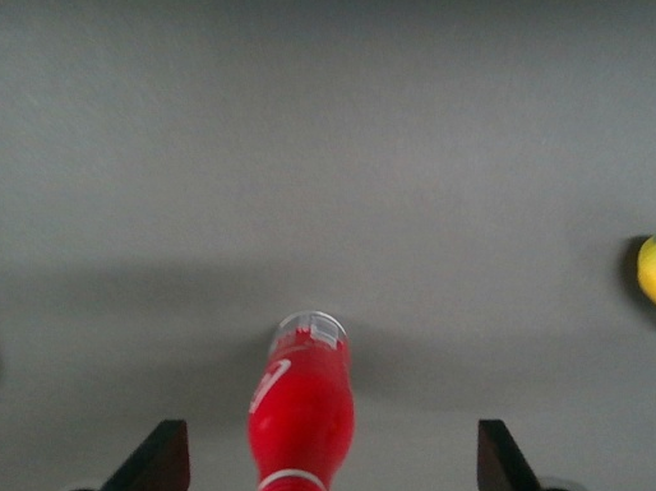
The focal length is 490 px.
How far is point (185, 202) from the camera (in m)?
0.307
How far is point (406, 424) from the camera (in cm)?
34.6
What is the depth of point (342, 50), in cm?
29.8
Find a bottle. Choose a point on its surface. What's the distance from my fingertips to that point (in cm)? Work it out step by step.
Where the fingertips would meet: at (327, 429), depth ≈ 15.5 cm
Bottle: at (301, 427), depth ≈ 19.8 cm
Ahead = object depth - fingertip depth = 19.8 - 15.5 = 4.3 cm
Right of the fingertips ≈ -1.3 cm
Down from the fingertips ≈ 1.4 cm
Total distance = sqrt(ahead^2 + right^2 + down^2) = sqrt(4.3^2 + (-1.3)^2 + 1.4^2) = 4.7 cm
